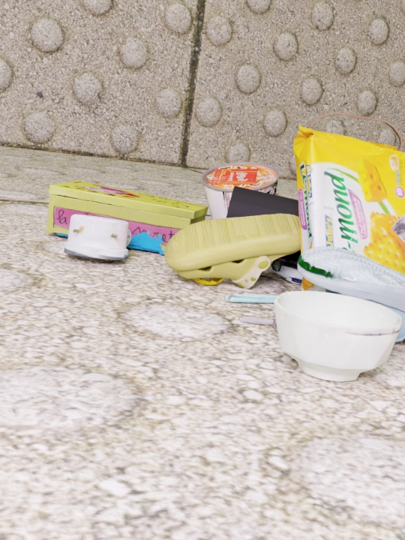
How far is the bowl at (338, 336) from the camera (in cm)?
62.1
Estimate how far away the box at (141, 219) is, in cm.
106.6
